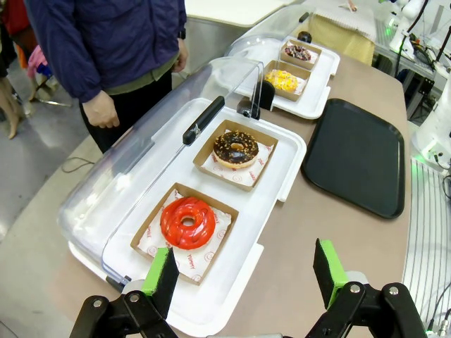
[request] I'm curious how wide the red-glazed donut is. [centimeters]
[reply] Roughly 9.1 centimetres.
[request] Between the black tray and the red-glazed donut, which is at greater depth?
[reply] The black tray.
